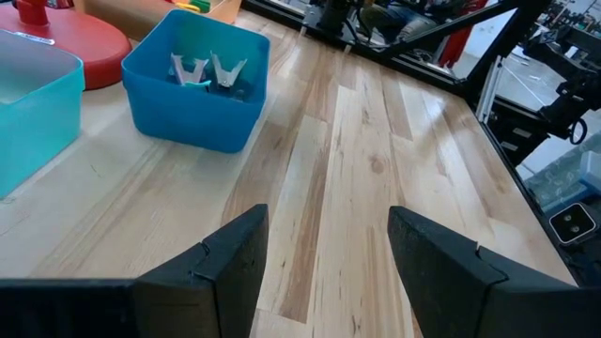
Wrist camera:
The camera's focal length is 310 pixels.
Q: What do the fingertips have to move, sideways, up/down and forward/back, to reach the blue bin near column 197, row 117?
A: left: 108 millimetres, up: 7 millimetres, forward: 184 millimetres
